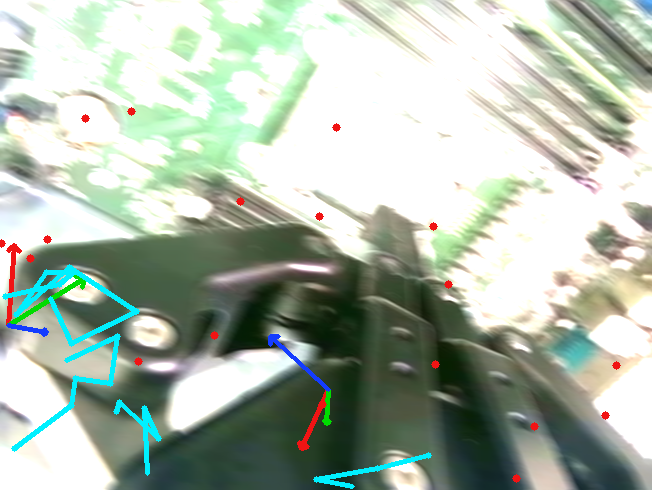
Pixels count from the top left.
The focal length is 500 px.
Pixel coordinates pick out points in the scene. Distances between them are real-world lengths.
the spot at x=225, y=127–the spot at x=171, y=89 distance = 1.0 inches
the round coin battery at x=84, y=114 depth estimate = 8.5 inches
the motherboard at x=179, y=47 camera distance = 8.2 inches
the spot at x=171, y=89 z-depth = 8.5 inches
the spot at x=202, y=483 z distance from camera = 2.3 inches
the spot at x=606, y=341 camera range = 9.6 inches
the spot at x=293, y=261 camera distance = 4.1 inches
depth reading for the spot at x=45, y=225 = 8.6 inches
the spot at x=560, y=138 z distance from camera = 8.7 inches
